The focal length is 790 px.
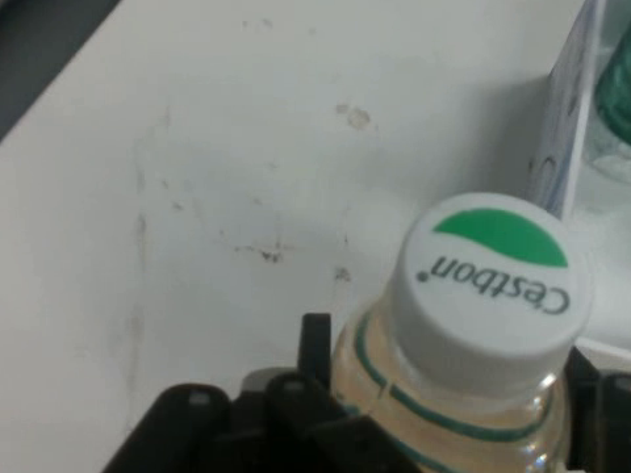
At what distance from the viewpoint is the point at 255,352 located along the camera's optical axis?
36.4cm

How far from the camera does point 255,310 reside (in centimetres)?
37.4

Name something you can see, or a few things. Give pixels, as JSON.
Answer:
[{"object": "bottle", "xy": [471, 401]}]

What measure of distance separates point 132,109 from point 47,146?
0.048 m

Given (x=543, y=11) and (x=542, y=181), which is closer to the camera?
(x=542, y=181)

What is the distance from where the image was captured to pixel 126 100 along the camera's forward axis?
16.96 inches

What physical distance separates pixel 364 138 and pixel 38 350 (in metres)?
0.196

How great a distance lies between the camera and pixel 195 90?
43.7cm

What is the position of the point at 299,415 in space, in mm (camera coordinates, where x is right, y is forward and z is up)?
(-3, 123, -28)

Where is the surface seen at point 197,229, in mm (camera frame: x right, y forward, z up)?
(-59, 394, 4)

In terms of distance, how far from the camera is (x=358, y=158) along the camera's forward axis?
0.421 m

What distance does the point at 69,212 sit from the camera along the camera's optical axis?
39.4cm

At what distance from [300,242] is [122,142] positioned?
0.111 m

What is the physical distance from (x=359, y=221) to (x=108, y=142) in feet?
0.455

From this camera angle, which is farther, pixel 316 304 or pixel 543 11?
pixel 543 11

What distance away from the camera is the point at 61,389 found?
350 mm

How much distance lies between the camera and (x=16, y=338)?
360mm

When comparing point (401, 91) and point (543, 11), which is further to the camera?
point (543, 11)
